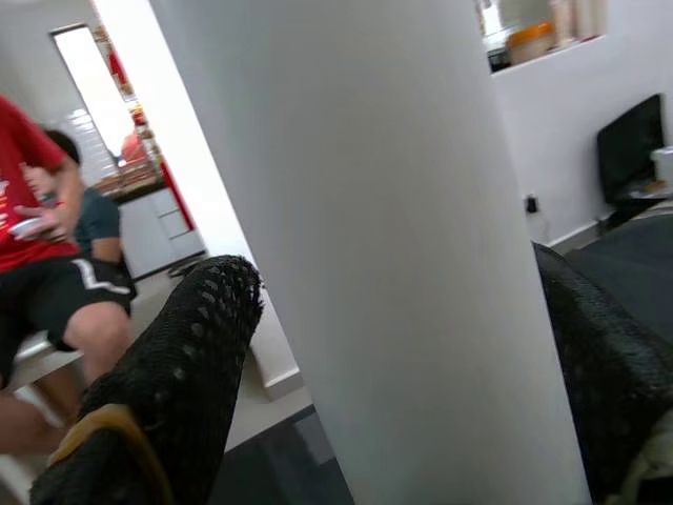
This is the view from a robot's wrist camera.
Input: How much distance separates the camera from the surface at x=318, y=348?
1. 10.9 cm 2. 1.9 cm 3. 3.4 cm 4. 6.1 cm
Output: 4
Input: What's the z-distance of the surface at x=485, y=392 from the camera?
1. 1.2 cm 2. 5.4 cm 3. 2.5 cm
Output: 2
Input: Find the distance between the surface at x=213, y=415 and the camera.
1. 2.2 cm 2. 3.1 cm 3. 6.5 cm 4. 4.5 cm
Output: 3
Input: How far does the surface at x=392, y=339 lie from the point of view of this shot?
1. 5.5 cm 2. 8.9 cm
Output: 1
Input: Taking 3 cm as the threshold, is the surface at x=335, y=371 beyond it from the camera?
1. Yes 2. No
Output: 1
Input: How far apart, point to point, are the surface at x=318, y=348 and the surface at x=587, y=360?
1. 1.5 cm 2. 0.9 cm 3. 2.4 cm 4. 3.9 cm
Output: 4
